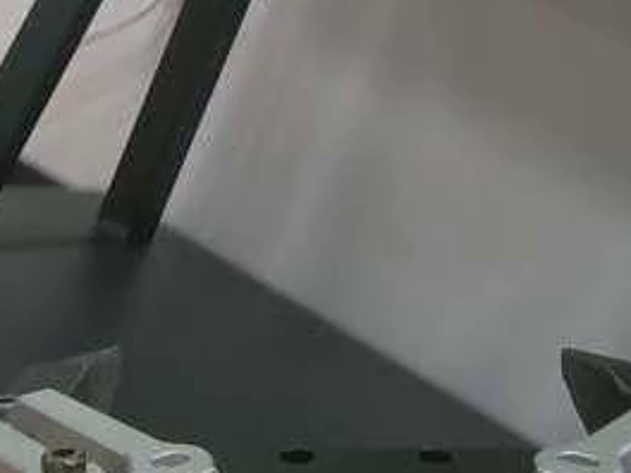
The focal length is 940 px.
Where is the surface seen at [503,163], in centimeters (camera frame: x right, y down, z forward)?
(16.3, -6.5, 82.1)

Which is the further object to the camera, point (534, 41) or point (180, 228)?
point (180, 228)

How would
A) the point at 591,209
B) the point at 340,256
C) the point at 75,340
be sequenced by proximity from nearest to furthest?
the point at 75,340
the point at 591,209
the point at 340,256

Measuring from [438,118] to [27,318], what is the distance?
0.41 metres

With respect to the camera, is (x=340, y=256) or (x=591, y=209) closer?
(x=591, y=209)

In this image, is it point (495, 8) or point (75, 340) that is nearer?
point (75, 340)

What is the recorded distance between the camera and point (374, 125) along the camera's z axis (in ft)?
2.83

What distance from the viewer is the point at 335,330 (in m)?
0.83

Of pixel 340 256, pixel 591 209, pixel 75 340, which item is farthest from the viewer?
pixel 340 256

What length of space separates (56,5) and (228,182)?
320 mm

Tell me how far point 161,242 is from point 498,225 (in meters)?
0.30

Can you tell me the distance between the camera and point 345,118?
0.88 meters

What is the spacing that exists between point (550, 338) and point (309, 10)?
1.218 ft

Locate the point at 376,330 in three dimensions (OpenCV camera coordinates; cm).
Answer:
(5.5, 8.5, 87.5)

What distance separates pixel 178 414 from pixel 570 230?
39.4 cm

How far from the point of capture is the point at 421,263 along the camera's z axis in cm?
85.5

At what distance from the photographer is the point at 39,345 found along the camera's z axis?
575 mm

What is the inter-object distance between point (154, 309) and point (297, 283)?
0.23 m

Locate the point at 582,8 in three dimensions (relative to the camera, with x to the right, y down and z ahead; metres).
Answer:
(0.226, -0.194, 0.785)

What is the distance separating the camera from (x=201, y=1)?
784mm

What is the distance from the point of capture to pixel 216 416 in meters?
0.59

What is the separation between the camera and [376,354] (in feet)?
2.67

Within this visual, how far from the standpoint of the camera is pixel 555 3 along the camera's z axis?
0.79 metres
